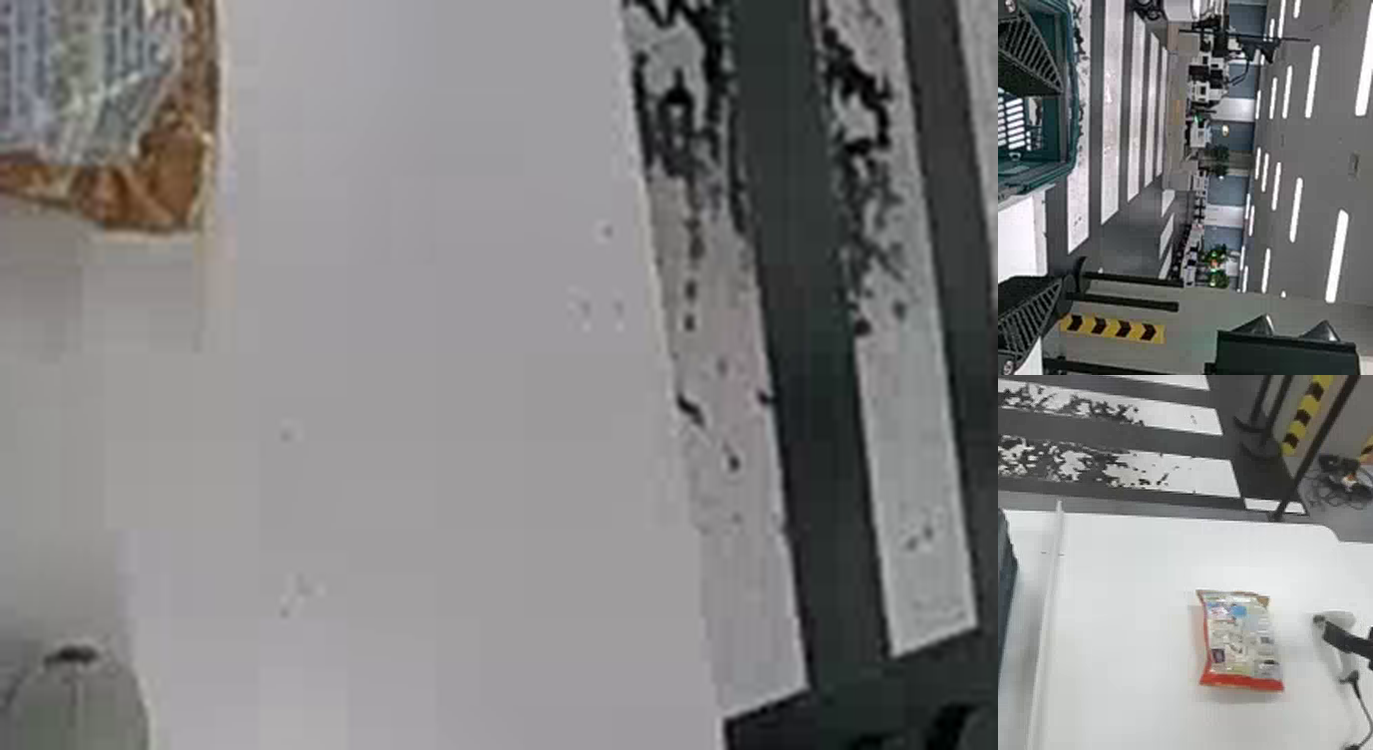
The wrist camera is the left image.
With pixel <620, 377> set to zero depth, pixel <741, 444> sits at 1.49 metres.
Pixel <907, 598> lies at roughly 2.40 metres from the camera.
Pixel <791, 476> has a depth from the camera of 2.14 metres.
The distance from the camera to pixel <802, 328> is 2.24 metres.
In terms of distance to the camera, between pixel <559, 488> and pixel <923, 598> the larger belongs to pixel <923, 598>.
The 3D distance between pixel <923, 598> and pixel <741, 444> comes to 0.70 metres.
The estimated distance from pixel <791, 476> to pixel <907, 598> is 0.47 metres.
